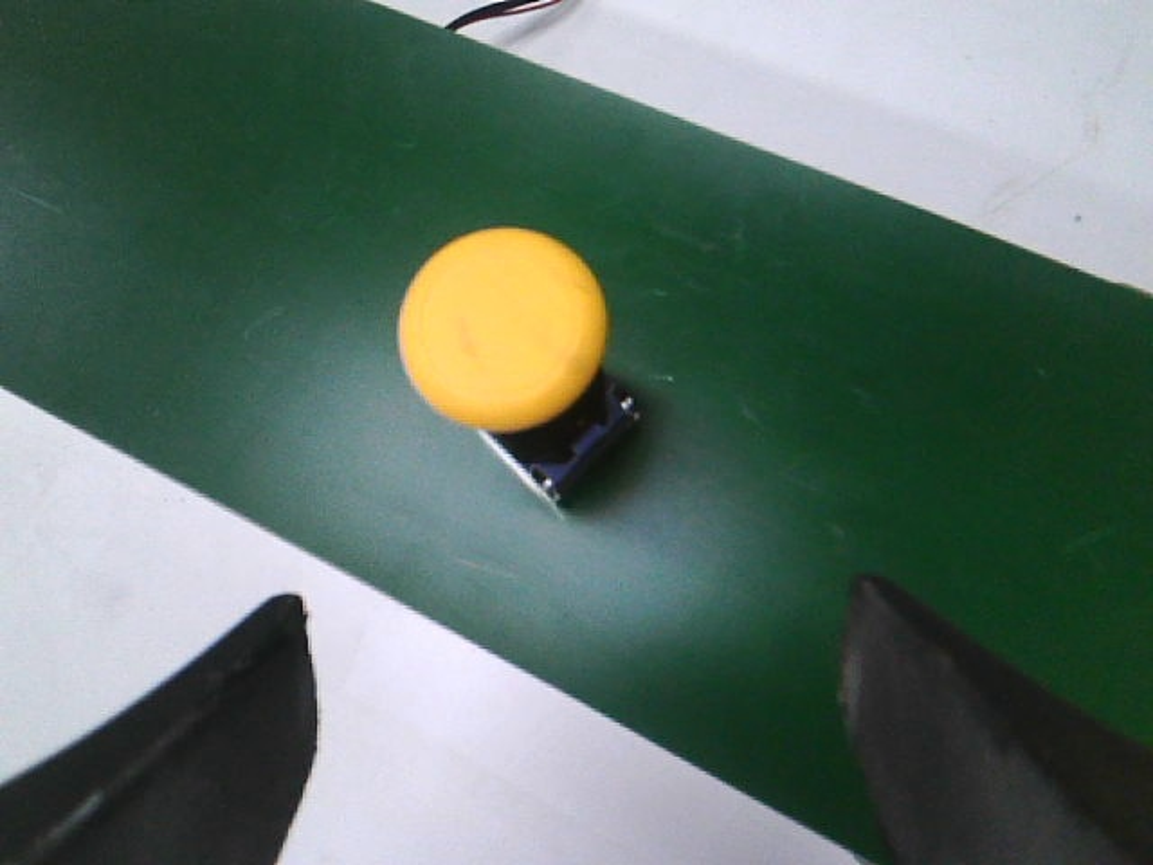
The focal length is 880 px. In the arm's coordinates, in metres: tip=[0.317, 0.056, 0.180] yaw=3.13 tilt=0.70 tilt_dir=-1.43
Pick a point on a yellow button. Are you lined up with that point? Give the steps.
Yellow button: at (501, 334)
Spot straight below the gripper: (638, 678)
Error right in the picture: about -0.013 m
Error up in the picture: about 0.051 m
Picture right, in the arm's axes = (cos(yaw), sin(yaw)) = (cos(3.13), sin(3.13)) = (-1.000, 0.012)
Picture up, in the arm's axes = (-sin(yaw), cos(yaw)) = (-0.012, -1.000)
Move = error right * picture right + error up * picture up = -0.013 * (-1.000, 0.012) + 0.051 * (-0.012, -1.000) = (0.012, -0.051) m
Goal = tip + move = (0.317, 0.056) + (0.012, -0.051) = (0.329, 0.005) m
Distance to move = sqrt(0.012^2 + (-0.051)^2) = 0.052 m
Lined up (within 0.02 m)? 0.052 >= 0.02, so no
